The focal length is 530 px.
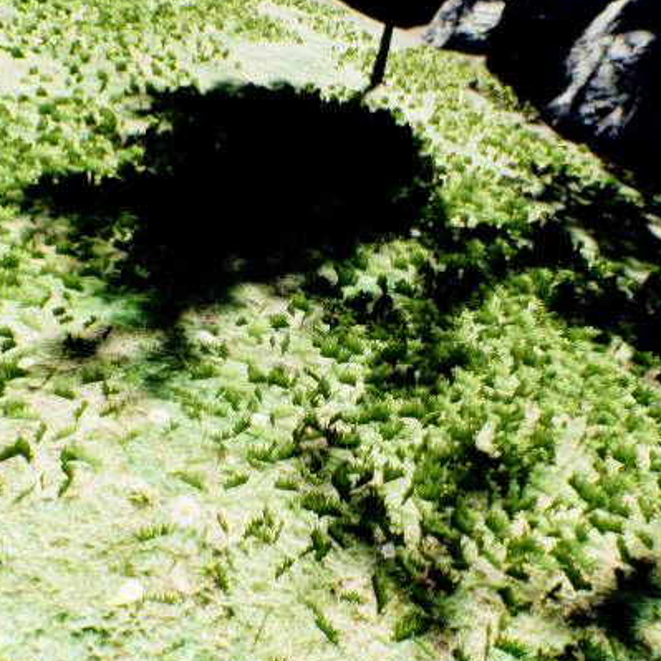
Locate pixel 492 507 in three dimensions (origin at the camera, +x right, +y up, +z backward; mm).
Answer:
(625, -683, -2026)

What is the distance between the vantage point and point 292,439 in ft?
6.86

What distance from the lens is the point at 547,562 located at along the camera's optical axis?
184 centimetres

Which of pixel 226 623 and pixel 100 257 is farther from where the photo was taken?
pixel 100 257

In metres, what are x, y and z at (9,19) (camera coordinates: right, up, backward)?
(-3.51, 3.40, -5.86)

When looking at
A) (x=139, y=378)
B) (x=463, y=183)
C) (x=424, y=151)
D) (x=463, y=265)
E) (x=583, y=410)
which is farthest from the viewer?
(x=424, y=151)

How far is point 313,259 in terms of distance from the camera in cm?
320

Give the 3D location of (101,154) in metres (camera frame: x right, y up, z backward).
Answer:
(-1.53, 1.17, -3.58)

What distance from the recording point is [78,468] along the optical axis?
175cm

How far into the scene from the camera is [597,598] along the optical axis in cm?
181

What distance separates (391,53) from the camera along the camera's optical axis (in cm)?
832

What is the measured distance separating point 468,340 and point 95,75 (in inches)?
173

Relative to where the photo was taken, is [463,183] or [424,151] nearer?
[463,183]

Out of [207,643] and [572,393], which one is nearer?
[207,643]

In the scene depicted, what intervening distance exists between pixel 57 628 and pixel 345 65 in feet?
24.6

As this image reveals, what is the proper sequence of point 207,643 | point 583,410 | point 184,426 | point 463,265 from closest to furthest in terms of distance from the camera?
point 207,643 < point 184,426 < point 583,410 < point 463,265

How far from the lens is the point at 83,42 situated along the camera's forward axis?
18.8ft

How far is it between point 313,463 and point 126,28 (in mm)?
6556

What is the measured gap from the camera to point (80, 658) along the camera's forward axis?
135 cm

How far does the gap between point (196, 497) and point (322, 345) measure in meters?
0.95

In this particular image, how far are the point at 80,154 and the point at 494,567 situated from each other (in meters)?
3.41

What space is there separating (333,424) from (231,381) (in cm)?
47

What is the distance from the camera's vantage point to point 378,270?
3.13 m
